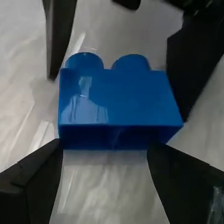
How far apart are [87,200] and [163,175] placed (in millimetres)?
46

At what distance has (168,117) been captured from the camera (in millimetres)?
108

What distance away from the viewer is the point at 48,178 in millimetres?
77

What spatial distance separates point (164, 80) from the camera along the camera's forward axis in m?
0.121

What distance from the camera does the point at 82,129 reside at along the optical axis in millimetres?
104

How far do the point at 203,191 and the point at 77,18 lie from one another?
185 millimetres

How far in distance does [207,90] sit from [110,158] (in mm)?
100

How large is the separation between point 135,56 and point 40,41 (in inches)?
3.54

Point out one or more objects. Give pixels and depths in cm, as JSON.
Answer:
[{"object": "blue block", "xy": [115, 102], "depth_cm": 10.5}]

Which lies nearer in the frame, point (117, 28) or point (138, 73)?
point (138, 73)

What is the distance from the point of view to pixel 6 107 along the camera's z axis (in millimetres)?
129

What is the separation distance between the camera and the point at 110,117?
100mm

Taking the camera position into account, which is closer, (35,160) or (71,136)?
(35,160)

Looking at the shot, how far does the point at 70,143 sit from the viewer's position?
0.116m

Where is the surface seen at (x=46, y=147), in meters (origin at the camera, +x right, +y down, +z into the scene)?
(-0.030, 0.016, 0.088)

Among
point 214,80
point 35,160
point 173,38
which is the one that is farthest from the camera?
point 214,80

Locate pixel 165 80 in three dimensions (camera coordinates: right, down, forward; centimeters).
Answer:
(3.0, -1.8, 12.2)

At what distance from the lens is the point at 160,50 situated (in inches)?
7.47
